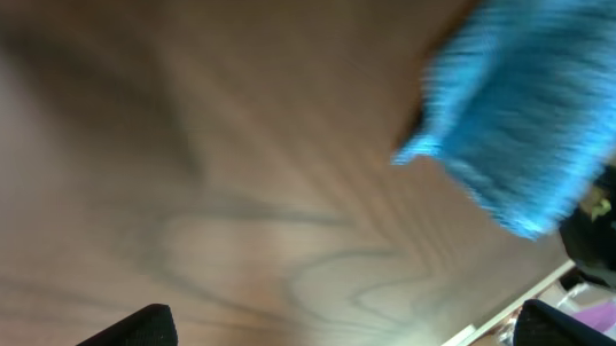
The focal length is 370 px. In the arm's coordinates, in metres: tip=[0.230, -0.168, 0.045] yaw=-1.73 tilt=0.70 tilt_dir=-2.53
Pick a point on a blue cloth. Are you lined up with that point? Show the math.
Blue cloth: pixel (562, 77)
Where the gripper would land if lowered vertically: (249, 169)
Offset right in the image: about 0.093 m
Offset up in the image: about 0.026 m
Image right, in the arm's axes = (cos(yaw), sin(yaw)) = (cos(-1.73), sin(-1.73)) = (-0.159, -0.987)
Image up, in the arm's axes = (-sin(yaw), cos(yaw)) = (0.987, -0.159)
Move = offset right * image right + offset up * image up = 0.093 * (-0.159, -0.987) + 0.026 * (0.987, -0.159) = (0.011, -0.096) m
Goal = tip + move = (0.230, -0.168) + (0.011, -0.096) = (0.241, -0.264) m
Length of the move = sqrt(0.011^2 + (-0.096)^2) = 0.097 m
Lined up (within 0.02 m)? 0.097 >= 0.02, so no
